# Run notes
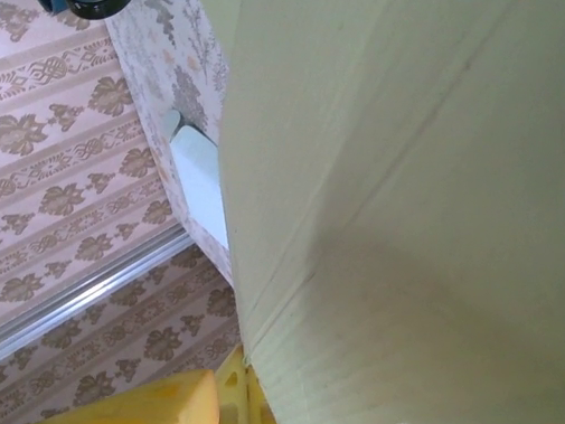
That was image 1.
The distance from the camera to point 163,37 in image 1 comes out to 0.436 m.
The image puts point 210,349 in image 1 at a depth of 0.815 m.
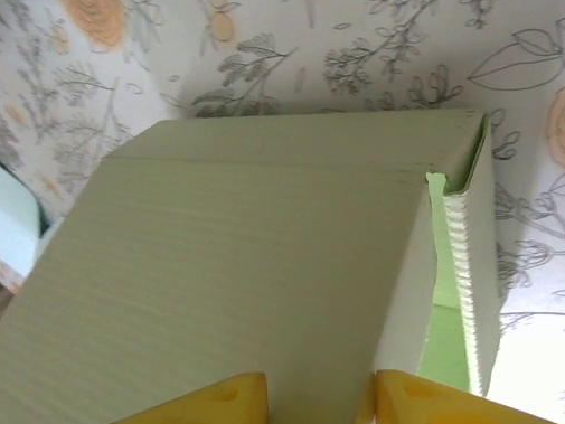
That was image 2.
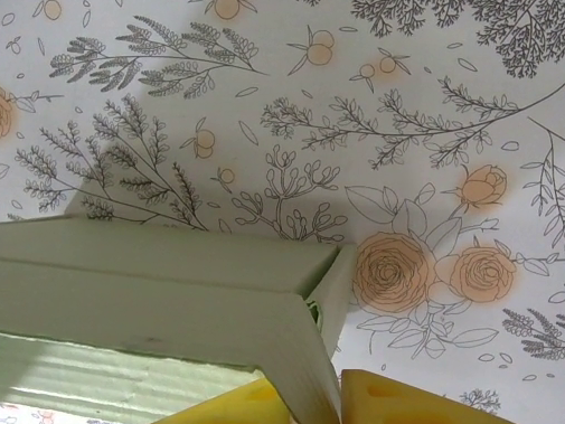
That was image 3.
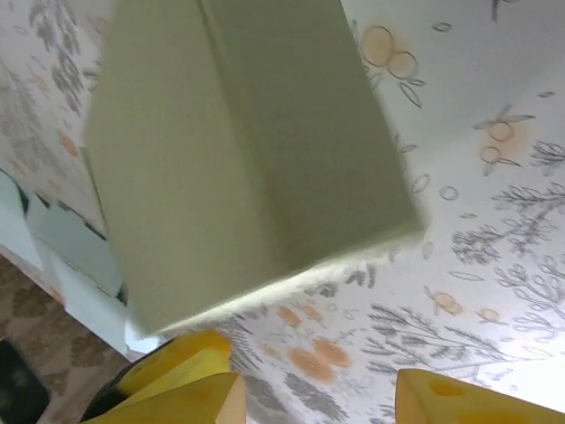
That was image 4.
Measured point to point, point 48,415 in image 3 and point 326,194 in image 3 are 0.210 m apart.
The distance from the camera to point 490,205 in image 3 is 0.185 m.
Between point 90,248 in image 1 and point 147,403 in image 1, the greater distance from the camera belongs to point 90,248 in image 1.
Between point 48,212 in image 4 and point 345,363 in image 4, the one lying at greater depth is point 48,212 in image 4.
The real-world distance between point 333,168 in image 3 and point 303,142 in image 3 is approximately 0.018 m.
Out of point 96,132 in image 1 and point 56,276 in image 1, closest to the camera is point 96,132 in image 1.
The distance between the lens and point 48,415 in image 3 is 0.260 m.
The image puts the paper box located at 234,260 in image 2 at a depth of 0.125 m.
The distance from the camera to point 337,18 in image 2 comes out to 0.147 m.
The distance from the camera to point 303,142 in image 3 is 0.202 m.
